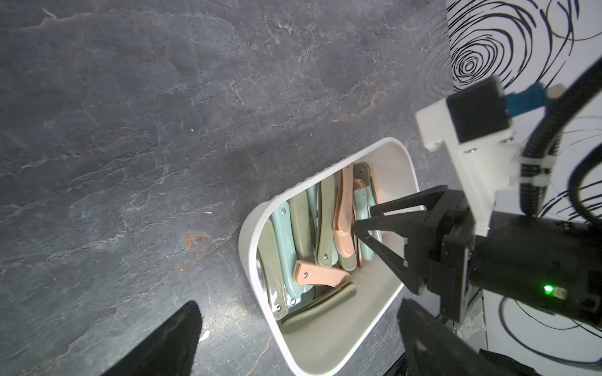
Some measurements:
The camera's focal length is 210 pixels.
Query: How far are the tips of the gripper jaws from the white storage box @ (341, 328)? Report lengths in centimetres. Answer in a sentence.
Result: The gap between the jaw tips and the white storage box @ (341, 328) is about 15.9 centimeters.
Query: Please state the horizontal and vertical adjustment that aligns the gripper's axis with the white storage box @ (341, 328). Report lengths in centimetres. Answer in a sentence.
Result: To center the white storage box @ (341, 328) on the tool axis, the gripper moves 4.6 centimeters to the right and 13.3 centimeters down.
